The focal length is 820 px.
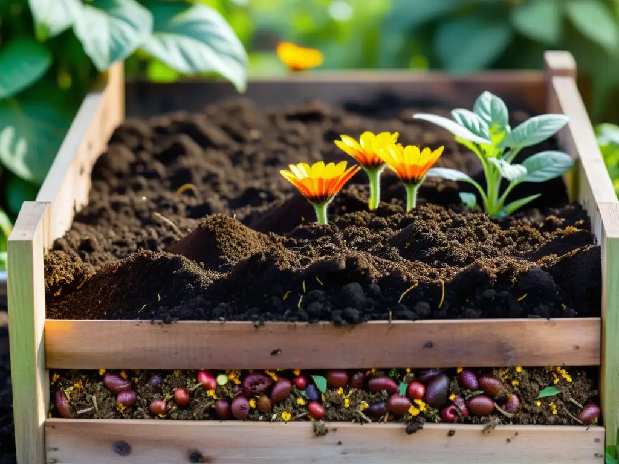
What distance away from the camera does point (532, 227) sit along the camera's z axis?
2.15 metres

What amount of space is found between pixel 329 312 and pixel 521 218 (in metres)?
0.76

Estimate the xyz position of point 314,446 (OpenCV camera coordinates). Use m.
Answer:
(0.01, 0.46, 1.76)

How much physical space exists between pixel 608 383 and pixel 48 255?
1345 mm

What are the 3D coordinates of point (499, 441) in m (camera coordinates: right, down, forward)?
(0.41, 0.45, 1.75)

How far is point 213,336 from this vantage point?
173 centimetres

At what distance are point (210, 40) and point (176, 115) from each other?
0.35m

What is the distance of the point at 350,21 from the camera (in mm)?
4602

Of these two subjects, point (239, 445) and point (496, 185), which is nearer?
point (239, 445)

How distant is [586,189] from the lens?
7.13ft

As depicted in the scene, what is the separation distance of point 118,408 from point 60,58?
1.67 metres

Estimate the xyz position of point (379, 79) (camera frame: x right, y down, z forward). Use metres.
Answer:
(0.29, -0.63, 3.34)

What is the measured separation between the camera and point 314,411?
1.75 metres

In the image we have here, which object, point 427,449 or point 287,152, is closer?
point 427,449

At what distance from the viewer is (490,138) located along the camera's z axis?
2125mm

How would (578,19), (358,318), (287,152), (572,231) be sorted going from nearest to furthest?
(358,318) < (572,231) < (287,152) < (578,19)

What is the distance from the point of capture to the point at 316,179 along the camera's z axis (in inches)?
74.9

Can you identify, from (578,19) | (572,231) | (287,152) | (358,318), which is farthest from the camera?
(578,19)

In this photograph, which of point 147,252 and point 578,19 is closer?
point 147,252

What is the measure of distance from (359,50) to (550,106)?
1.71m

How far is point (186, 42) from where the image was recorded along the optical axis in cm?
291

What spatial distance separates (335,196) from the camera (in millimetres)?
2260

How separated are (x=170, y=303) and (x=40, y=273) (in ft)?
0.94
